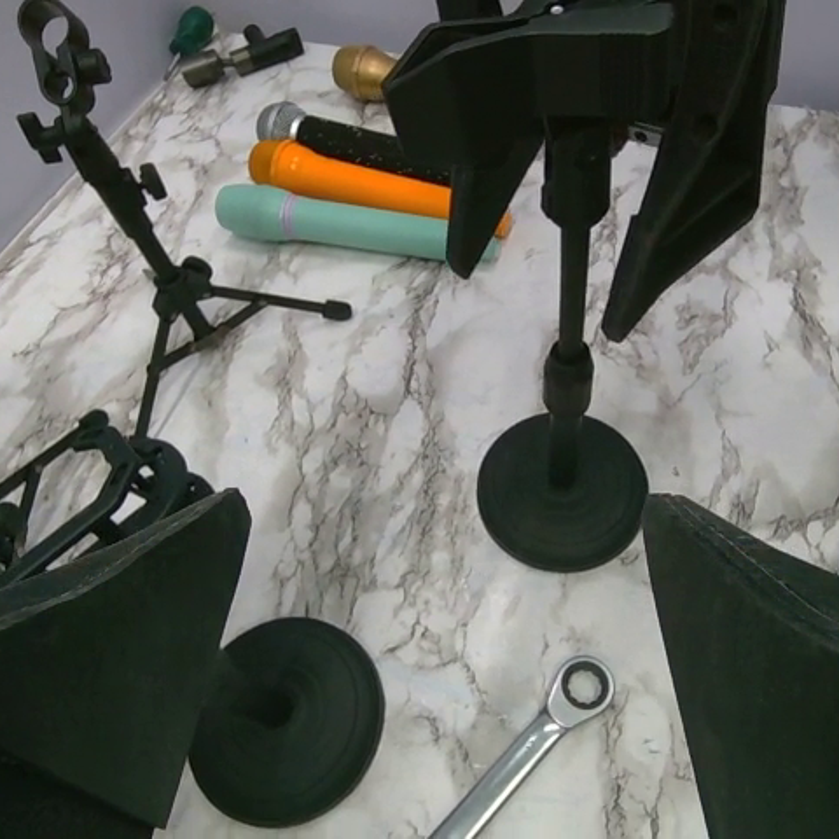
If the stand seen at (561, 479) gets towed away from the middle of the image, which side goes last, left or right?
left
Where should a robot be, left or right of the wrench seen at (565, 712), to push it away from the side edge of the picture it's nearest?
right
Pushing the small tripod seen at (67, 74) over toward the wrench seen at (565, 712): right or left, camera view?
right
